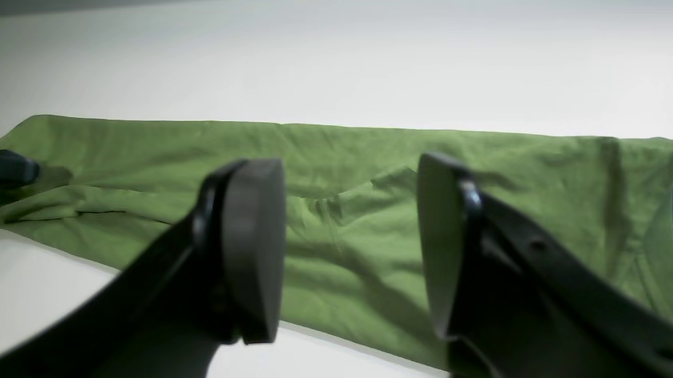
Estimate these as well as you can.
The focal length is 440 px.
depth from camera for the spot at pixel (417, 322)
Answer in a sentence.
The estimated depth of the spot at pixel (417, 322) from the camera is 0.309m.

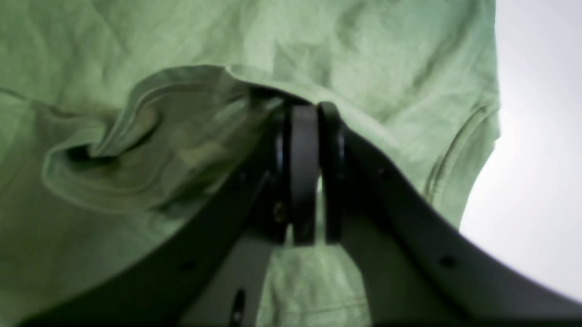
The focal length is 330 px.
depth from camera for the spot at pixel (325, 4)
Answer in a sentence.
The estimated depth of the spot at pixel (325, 4) from the camera is 0.208m.

